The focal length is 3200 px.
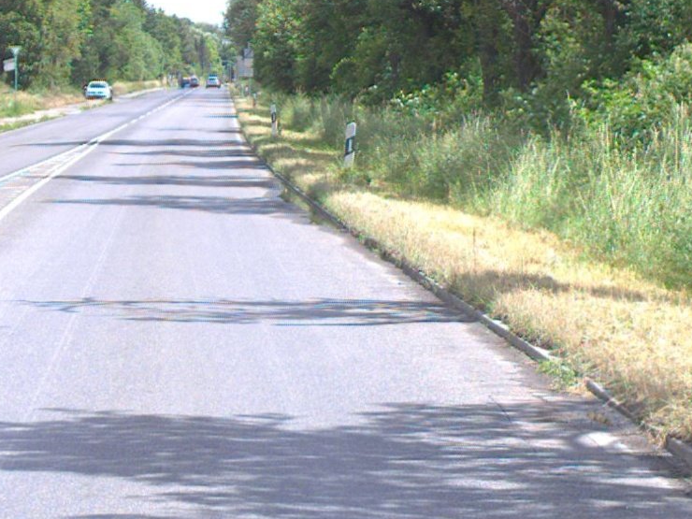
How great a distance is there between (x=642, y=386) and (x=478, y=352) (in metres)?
3.23

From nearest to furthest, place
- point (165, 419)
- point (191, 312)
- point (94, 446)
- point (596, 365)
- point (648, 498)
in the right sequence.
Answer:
point (648, 498) < point (94, 446) < point (165, 419) < point (596, 365) < point (191, 312)

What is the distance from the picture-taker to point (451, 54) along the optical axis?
76.8m

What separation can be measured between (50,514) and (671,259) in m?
15.7

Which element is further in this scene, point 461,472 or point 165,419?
point 165,419

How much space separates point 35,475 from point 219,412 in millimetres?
2750

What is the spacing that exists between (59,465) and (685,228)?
13.1m

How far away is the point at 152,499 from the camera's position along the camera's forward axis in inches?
482

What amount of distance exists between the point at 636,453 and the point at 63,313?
9.16m

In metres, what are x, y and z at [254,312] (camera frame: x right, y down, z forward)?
(-0.65, 0.38, 22.88)

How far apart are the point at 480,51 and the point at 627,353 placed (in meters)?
59.1

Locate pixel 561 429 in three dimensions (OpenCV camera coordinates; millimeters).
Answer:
(1018, 800, 15284)

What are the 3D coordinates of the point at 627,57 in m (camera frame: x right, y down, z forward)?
(3.83, -2.73, 43.86)

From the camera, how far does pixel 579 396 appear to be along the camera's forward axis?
16809 millimetres

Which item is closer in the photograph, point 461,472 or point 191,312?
point 461,472

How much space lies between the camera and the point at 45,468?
13.3 m

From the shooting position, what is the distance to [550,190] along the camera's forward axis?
38326mm

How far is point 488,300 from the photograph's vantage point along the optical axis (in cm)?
2281

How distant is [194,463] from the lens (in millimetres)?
13449

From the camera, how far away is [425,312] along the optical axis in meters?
23.1

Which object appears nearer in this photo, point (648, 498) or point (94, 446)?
point (648, 498)

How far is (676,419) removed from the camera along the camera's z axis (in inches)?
587

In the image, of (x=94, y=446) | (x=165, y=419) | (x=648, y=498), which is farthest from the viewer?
(x=165, y=419)
